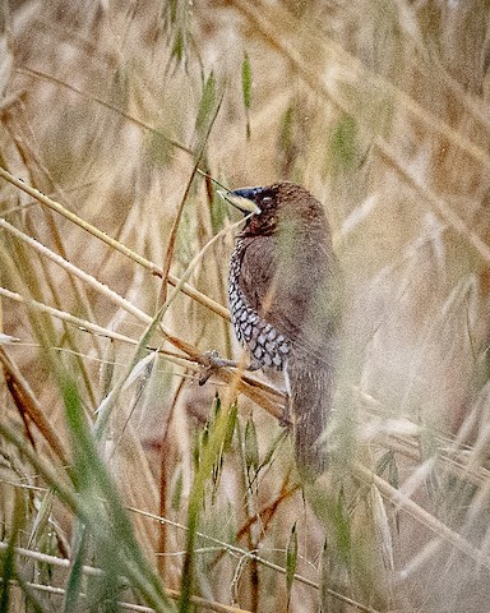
Q1. dist the point at column 97, row 526 to the point at column 218, row 101? Use metres. Roughly is fine. Return JSON.
A1. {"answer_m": 0.16}

Q2. Which sits further from the lens, the bird perched on stem located at column 290, row 305 or the point at column 97, row 526? Return JSON.
A2. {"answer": "bird perched on stem located at column 290, row 305"}

Q3. What's the depth to the point at column 163, row 356? Use metres. Roughly is fine. Return JSON.
A3. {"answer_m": 0.43}

Q4. How far away does the point at column 218, row 101 sit from the point where this was shot? Use metres. Roughly is fine. Return JSON.
A4. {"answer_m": 0.44}

Q5. How much distance separates the camera from the point at column 356, row 104? Use metres. Roughly is fine. Return JSON.
A5. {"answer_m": 0.44}

Q6. How far apart, point to point, are the point at column 163, row 356 and the bird perched on stem located at column 290, row 305? Use metres. Roughly is fine. Return JSON.
A6. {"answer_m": 0.05}

